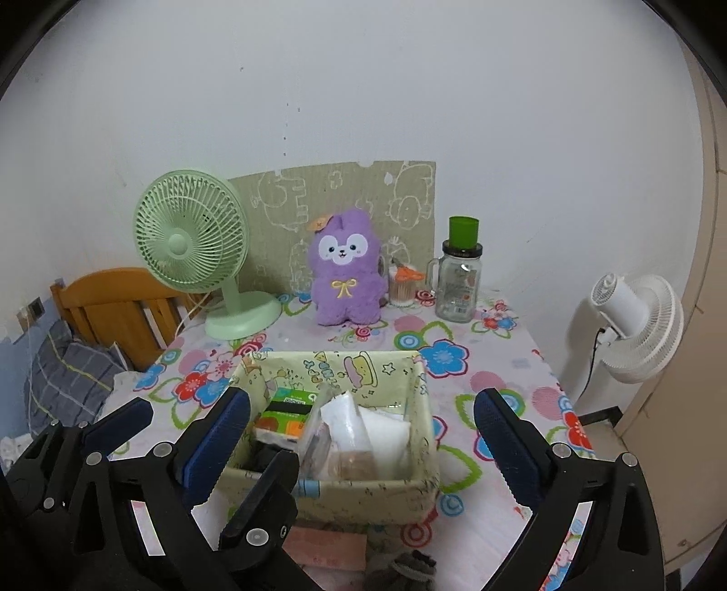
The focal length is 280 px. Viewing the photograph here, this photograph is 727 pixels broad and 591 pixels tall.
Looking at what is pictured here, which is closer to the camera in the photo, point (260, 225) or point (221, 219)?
point (221, 219)

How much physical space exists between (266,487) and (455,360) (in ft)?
1.23

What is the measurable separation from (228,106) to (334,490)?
2.203 ft

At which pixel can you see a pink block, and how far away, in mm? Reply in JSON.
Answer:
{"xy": [327, 548], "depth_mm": 183}

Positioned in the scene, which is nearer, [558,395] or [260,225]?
[558,395]

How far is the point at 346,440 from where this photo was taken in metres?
0.23

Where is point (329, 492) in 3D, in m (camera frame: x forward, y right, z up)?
(0.163, -0.022, -0.124)

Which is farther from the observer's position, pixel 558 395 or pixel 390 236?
pixel 390 236

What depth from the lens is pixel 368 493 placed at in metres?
0.16

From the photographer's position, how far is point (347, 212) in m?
0.53

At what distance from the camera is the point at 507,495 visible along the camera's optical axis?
215 mm

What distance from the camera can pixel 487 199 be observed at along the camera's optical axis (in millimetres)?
513

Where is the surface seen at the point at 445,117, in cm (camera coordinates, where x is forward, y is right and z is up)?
(43.4, 16.6, 38.2)

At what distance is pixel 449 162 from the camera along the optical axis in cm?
48.3

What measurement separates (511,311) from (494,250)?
14.6 cm

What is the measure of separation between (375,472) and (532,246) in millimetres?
592

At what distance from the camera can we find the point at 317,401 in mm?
271

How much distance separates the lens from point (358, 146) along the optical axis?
480 mm
